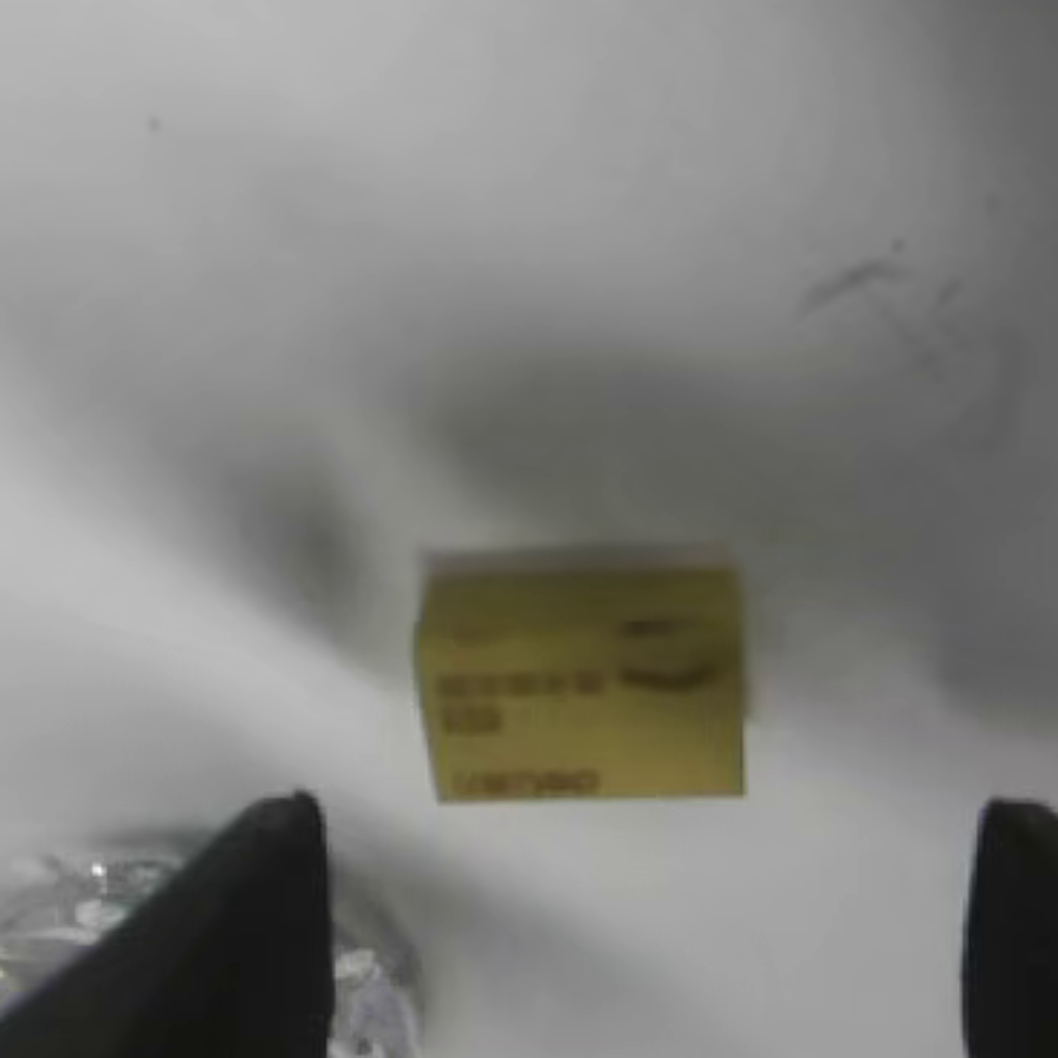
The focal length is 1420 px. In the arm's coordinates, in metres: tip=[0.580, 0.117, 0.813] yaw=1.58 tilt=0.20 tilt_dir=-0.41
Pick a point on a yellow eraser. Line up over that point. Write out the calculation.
Yellow eraser: at (585, 677)
Spot straight below the gripper: (661, 735)
Gap right in the picture ~ -0.008 m
Gap up in the picture ~ 0.007 m
Picture right, in the arm's axes = (cos(yaw), sin(yaw)) = (cos(1.58), sin(1.58)) = (-0.009, 1.000)
Picture up, in the arm's axes = (-sin(yaw), cos(yaw)) = (-1.000, -0.009)
Move = gap right * picture right + gap up * picture up = -0.008 * (-0.009, 1.000) + 0.007 * (-1.000, -0.009) = (-0.007, -0.008) m
Target = tip + move = (0.580, 0.117) + (-0.007, -0.008) = (0.573, 0.109) m
Length of the move = sqrt((-0.007)**2 + (-0.008)**2) = 0.011 m
Lined up before the move (within 0.02 m)? 0.011 < 0.02, so yes
